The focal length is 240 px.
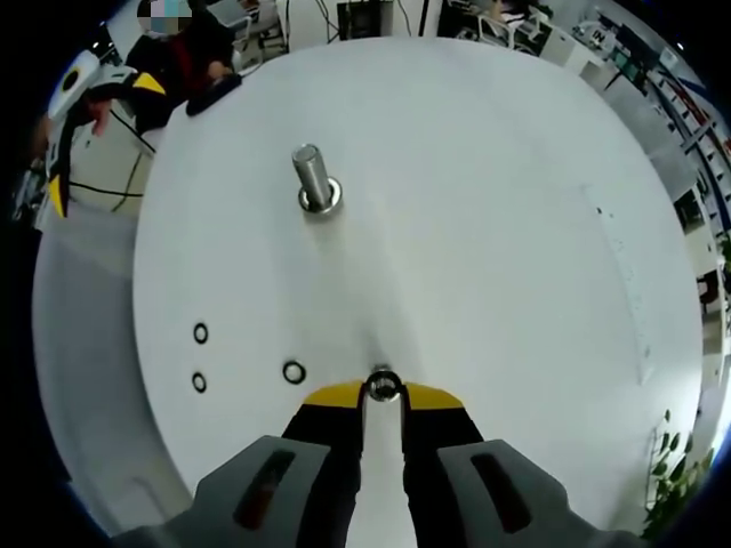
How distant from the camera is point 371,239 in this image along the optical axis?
0.616 feet

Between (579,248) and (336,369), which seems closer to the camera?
(336,369)

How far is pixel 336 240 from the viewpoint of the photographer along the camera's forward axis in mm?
188

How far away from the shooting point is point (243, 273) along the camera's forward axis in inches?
7.16

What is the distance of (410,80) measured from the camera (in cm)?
24.6

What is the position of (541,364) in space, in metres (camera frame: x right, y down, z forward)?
(0.144, 0.072, 0.162)

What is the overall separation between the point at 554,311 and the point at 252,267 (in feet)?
0.869

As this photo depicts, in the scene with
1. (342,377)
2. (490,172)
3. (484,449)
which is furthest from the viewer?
(490,172)

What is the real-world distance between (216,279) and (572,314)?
32.9 centimetres

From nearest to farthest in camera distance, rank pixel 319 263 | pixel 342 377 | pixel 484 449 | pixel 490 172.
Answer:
1. pixel 484 449
2. pixel 342 377
3. pixel 319 263
4. pixel 490 172

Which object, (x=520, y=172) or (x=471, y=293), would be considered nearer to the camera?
(x=471, y=293)

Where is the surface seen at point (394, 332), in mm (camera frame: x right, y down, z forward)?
(15, 37, 171)

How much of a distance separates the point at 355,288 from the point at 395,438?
0.118m

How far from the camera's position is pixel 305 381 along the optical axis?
0.162 metres

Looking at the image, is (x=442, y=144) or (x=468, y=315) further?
(x=442, y=144)

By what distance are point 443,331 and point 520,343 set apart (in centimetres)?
6.9

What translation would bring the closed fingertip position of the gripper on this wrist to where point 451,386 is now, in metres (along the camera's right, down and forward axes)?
(0.054, 0.016, 0.035)

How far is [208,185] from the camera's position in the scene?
0.206 metres

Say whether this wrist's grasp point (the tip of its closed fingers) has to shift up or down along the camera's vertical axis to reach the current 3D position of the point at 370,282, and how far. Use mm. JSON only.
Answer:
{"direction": "up", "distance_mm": 60}

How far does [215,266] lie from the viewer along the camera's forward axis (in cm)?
18.4

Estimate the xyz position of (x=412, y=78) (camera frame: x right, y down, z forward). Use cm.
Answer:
(5.5, -28.2, 24.8)

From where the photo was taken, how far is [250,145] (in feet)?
0.712

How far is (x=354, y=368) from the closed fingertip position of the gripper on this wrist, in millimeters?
43

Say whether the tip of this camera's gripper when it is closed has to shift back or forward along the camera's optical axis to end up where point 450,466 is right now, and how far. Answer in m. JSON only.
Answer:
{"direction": "back", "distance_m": 0.074}

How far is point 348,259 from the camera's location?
184 millimetres

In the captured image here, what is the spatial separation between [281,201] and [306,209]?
3.7cm

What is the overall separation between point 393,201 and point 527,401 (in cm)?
20.6
